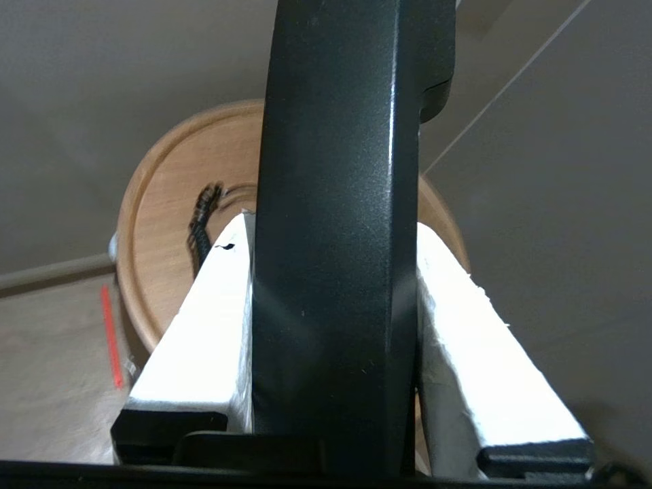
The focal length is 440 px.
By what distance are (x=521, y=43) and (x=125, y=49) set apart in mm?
701

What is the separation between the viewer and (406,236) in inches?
3.68

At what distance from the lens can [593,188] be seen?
86.1 cm

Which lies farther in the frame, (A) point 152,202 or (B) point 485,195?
(B) point 485,195

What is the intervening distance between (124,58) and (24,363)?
2.320 feet

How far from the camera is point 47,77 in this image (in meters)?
0.50

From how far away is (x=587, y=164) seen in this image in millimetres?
861

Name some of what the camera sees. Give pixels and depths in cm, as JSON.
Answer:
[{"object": "black handset", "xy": [336, 204], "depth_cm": 9.2}]

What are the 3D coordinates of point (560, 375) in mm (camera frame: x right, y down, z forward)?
(508, 285, 1001)

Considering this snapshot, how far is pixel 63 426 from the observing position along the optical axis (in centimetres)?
83.4

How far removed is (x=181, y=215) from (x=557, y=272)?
0.81 m

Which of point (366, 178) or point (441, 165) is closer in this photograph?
point (366, 178)

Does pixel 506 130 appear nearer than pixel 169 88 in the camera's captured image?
No

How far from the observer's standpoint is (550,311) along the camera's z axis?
99.0 centimetres

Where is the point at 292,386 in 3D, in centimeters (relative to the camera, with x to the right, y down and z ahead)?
(-0.7, 2.8, 8.7)

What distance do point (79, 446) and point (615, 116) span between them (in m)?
1.17

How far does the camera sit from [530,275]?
3.331 ft

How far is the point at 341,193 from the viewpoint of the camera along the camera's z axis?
3.62 inches
